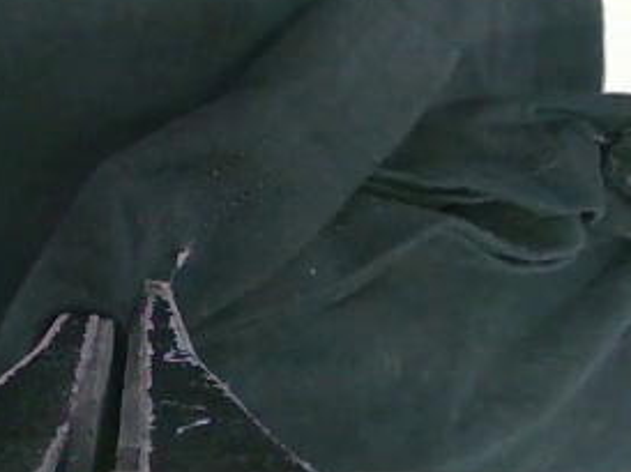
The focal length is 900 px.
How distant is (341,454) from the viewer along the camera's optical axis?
22.7 centimetres

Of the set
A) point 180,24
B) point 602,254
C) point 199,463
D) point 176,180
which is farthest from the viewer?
point 602,254

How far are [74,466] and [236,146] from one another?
0.348ft

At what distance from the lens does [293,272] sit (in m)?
0.198

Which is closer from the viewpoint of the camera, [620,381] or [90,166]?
[90,166]

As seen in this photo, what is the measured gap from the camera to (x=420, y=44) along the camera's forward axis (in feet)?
0.727

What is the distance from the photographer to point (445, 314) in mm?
238

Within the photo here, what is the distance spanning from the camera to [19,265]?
0.195m

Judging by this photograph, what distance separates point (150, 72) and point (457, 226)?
81 millimetres

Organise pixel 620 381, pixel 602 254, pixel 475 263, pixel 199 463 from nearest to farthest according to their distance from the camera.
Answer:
1. pixel 199 463
2. pixel 475 263
3. pixel 602 254
4. pixel 620 381

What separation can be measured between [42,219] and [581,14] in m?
0.179

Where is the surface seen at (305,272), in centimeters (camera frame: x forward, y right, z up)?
(20.0, -0.3, -0.8)

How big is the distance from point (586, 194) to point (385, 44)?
0.065m

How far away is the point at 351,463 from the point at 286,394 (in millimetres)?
30

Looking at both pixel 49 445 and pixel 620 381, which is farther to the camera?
pixel 620 381

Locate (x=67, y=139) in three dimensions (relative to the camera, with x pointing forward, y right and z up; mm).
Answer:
(199, -56, 22)

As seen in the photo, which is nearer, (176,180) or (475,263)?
(176,180)

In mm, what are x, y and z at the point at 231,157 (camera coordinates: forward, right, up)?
(172, -16, 15)

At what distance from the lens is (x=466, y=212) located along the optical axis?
22.9 cm

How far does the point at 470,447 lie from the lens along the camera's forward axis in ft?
0.817

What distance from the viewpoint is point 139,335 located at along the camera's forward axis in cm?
11.4

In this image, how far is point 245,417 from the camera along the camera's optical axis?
90mm
